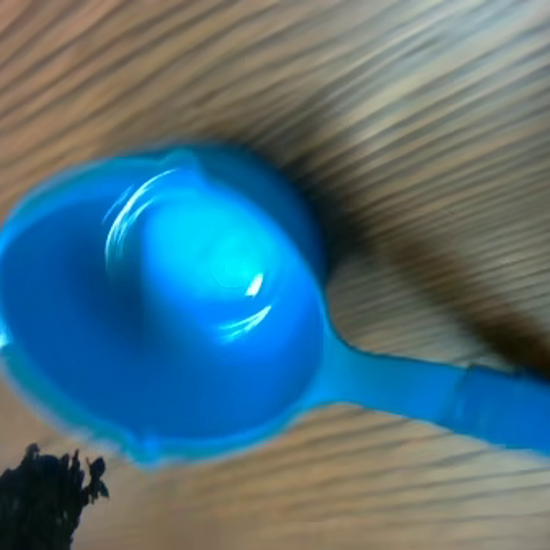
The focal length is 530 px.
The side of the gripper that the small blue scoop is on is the left.
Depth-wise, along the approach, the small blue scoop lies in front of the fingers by 0.082 meters.
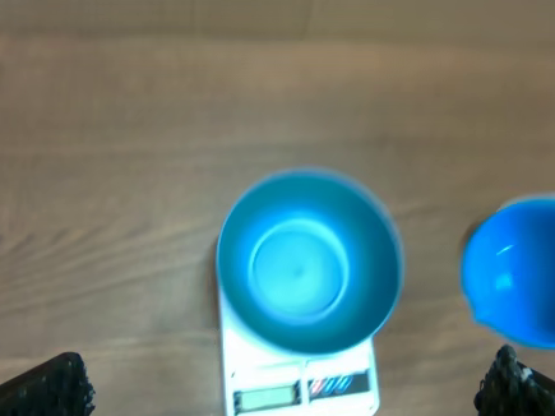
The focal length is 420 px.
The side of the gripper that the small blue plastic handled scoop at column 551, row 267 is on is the right.
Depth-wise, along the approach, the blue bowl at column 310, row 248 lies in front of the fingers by 0.315 meters.
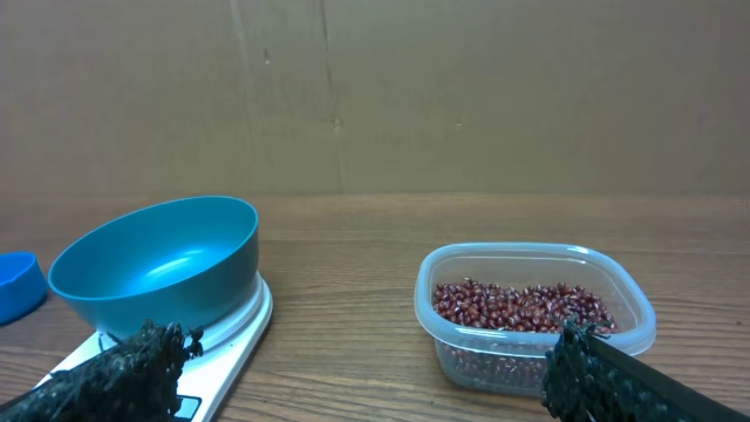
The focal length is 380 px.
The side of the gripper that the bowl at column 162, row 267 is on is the left.
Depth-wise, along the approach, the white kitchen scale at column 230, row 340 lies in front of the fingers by 0.175 meters.
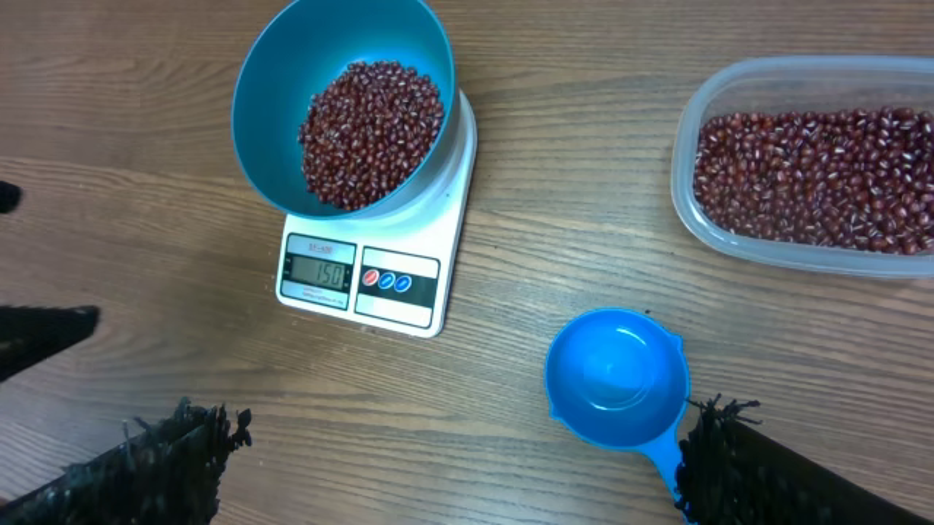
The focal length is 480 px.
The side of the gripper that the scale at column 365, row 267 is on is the left.
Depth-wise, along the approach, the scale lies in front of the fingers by 0.276 meters.
